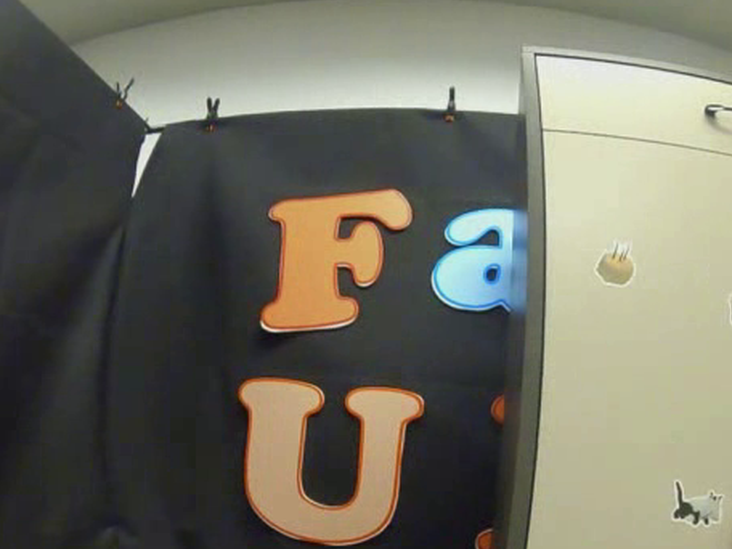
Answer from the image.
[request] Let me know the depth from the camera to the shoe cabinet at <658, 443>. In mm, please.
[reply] It's 368 millimeters away.
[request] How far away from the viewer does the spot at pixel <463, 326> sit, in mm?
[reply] Roughly 890 millimeters.
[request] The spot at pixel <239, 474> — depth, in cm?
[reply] Close to 86.4 centimeters.
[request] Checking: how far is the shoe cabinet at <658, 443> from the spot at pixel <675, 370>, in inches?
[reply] 3.0 inches or so.
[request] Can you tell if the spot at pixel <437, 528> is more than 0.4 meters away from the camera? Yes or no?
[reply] Yes.
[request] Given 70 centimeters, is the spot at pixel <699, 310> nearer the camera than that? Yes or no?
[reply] Yes.
